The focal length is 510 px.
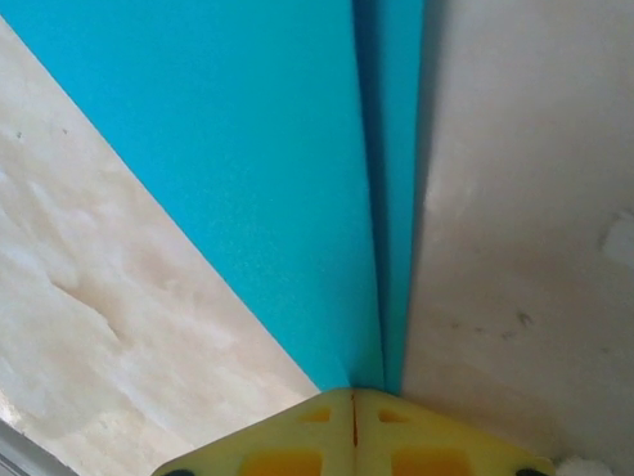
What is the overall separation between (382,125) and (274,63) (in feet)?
0.06

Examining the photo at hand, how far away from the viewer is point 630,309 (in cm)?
6.2

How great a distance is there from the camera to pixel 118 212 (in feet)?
0.35

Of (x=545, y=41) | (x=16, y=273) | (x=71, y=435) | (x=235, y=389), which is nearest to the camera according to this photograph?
(x=545, y=41)

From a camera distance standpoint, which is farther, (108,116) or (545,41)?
(108,116)

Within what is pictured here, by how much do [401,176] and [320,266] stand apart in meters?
0.02

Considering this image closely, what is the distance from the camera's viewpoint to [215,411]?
0.391 feet

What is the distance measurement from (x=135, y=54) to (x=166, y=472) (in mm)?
68

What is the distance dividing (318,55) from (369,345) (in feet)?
0.15

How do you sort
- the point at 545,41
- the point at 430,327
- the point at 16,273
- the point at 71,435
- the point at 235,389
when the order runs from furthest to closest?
1. the point at 71,435
2. the point at 16,273
3. the point at 235,389
4. the point at 430,327
5. the point at 545,41

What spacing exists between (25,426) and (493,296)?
0.18 m

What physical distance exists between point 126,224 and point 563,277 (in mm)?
84

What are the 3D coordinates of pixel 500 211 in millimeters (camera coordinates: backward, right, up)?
(-66, 24, 4)

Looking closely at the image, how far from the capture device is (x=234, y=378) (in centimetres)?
11.0

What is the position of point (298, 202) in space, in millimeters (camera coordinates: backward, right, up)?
(-83, -3, 6)

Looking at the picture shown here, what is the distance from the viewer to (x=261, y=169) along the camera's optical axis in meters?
0.09

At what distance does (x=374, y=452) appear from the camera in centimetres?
6.9

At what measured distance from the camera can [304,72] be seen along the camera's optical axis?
0.07m

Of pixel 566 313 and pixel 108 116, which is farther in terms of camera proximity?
pixel 108 116

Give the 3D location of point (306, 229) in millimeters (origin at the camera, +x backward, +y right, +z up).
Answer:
(-84, -2, 1)

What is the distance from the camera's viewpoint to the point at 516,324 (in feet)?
0.23

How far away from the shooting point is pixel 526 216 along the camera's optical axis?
6.4 cm

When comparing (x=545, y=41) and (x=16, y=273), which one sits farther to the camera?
(x=16, y=273)
